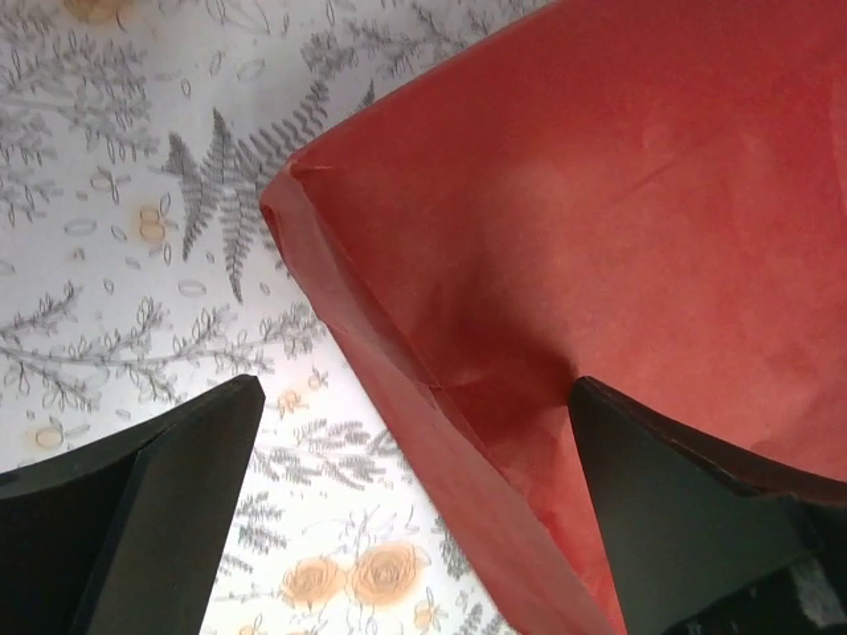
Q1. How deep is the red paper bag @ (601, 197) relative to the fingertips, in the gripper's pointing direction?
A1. 4.1 cm

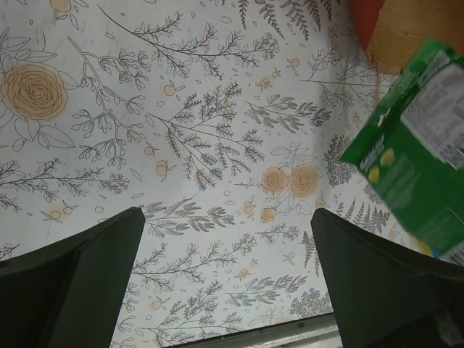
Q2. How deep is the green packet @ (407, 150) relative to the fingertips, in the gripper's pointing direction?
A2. 10.2 cm

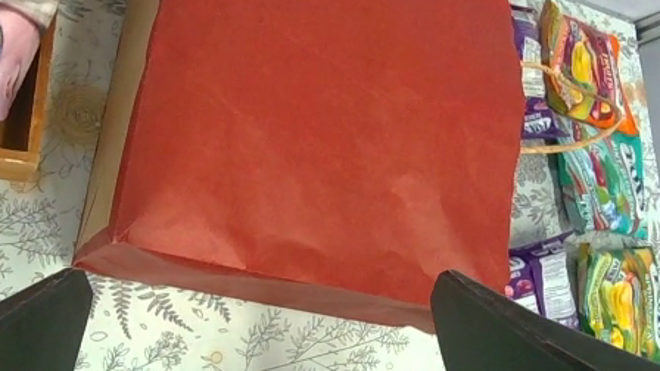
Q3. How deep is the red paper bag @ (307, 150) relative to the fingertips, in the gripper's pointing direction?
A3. 14.1 cm

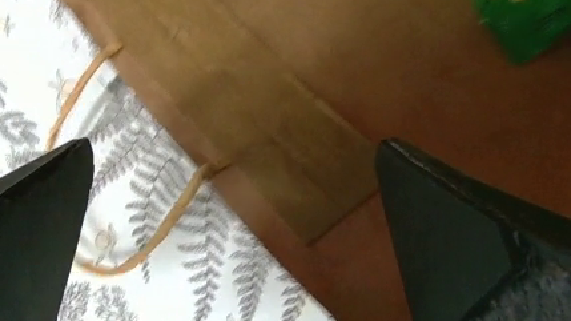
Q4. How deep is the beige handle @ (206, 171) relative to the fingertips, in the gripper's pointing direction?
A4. 3.8 cm

